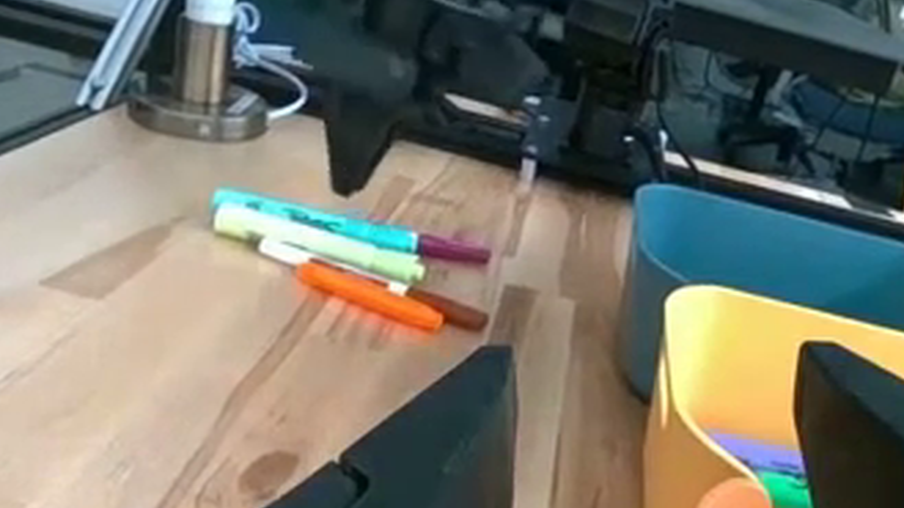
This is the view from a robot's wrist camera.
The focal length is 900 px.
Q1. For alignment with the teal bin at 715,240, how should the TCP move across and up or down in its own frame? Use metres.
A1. In the gripper's own frame, pointing the fingers straight at the teal bin at 715,240 calls for a shift of 0.070 metres to the right and 0.128 metres down.

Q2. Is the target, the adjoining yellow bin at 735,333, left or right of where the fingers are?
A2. Should be right.

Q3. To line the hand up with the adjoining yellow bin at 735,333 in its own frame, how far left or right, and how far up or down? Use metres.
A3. Move the gripper 0.065 metres to the right and 0.135 metres down.

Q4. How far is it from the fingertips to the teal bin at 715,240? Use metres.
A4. It's 0.402 metres.

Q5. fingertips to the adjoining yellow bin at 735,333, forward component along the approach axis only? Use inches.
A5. 10.8 inches ahead.

